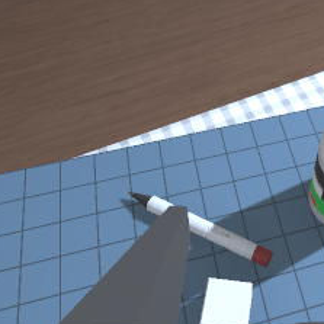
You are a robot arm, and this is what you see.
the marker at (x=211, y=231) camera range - 16.1 inches
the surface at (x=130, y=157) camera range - 18.8 inches
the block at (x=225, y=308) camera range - 14.0 inches
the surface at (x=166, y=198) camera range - 17.6 inches
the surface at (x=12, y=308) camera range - 16.7 inches
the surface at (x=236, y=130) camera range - 18.6 inches
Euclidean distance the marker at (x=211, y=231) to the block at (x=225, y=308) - 2.9 inches
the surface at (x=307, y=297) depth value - 14.9 inches
